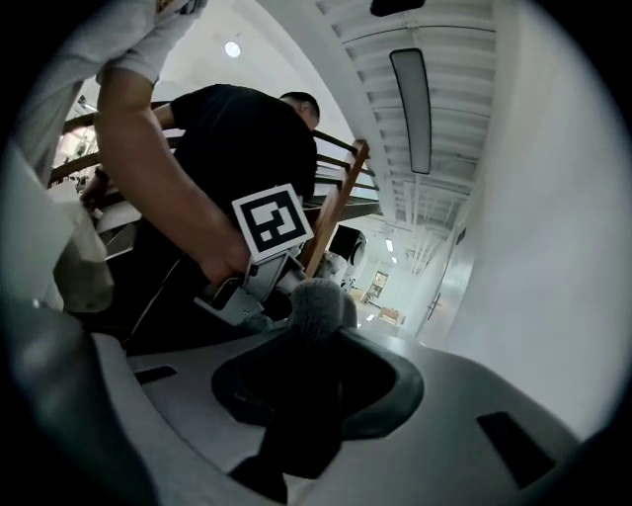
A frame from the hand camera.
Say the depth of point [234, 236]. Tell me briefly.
The distance between the lens and point [234, 236] is 15 cm.
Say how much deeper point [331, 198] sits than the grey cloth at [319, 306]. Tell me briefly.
In this image, point [331, 198] is behind the grey cloth at [319, 306] by roughly 136 cm.
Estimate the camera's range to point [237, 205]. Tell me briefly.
The distance from the camera to point [237, 205] is 14 cm.
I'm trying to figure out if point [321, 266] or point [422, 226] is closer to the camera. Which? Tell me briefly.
Between point [321, 266] and point [422, 226], the one closer to the camera is point [321, 266].
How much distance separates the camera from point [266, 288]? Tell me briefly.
The camera sees point [266, 288] at a depth of 15 cm.
